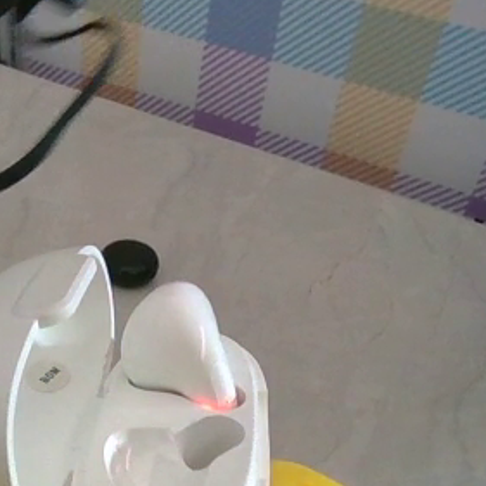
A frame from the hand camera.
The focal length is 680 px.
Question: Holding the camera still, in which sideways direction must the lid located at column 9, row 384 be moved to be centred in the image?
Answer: right

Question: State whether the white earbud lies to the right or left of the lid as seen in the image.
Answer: right

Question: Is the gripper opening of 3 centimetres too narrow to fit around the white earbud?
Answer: no

